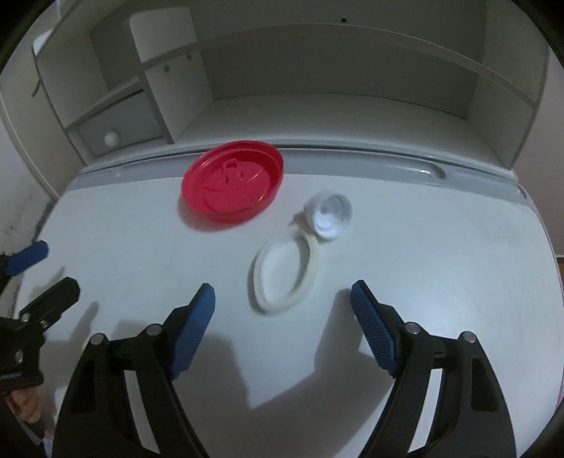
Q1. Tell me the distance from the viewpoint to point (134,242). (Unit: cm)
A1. 15.9 cm

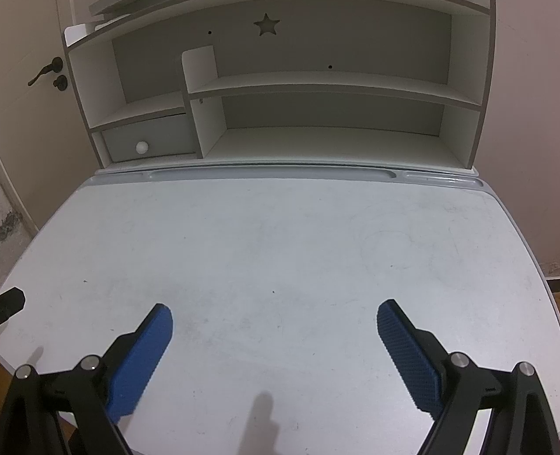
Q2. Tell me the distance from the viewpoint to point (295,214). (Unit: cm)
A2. 32.5 cm

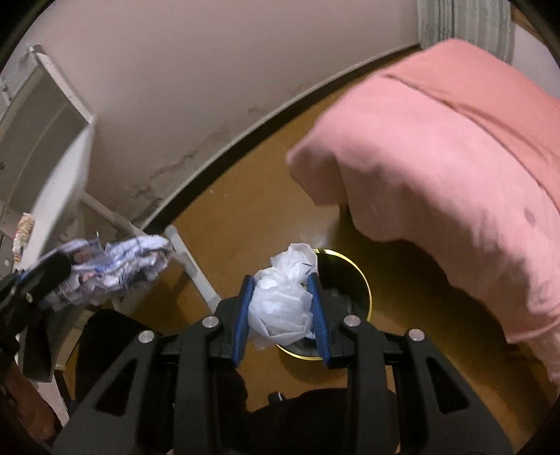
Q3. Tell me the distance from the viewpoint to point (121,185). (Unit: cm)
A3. 71.3 cm

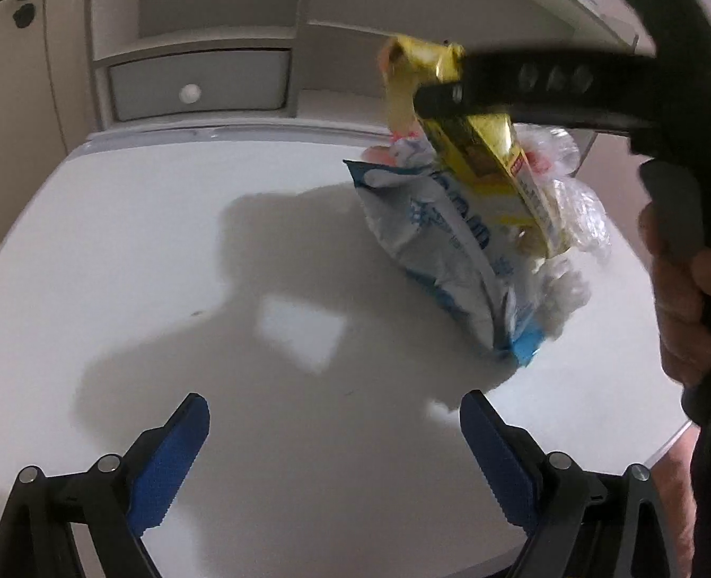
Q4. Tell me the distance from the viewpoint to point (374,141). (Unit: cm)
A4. 34.1 cm

